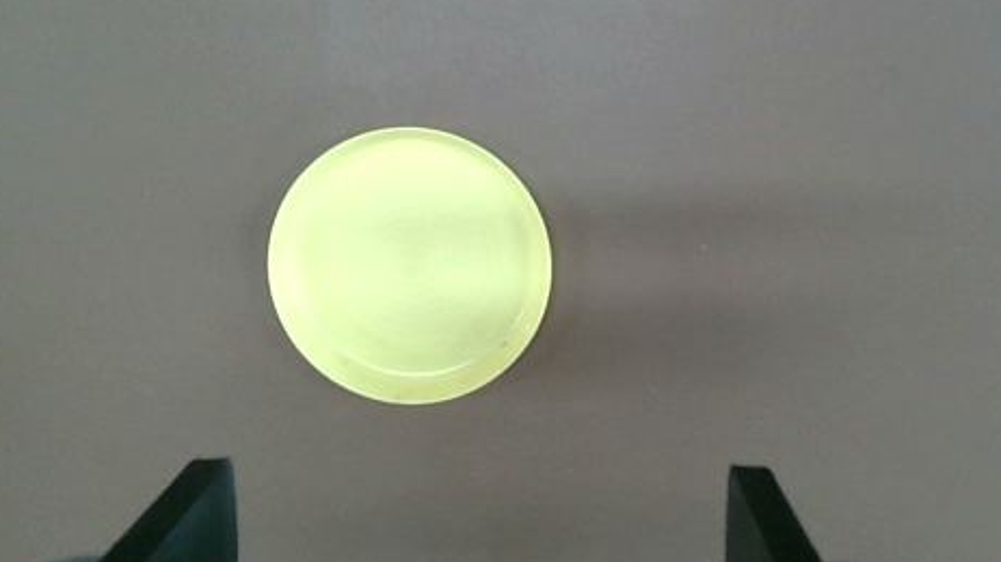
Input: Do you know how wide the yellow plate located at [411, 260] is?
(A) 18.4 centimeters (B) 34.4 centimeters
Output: (A) 18.4 centimeters
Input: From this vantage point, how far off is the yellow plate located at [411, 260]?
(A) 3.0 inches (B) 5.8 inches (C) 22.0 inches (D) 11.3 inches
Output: (C) 22.0 inches
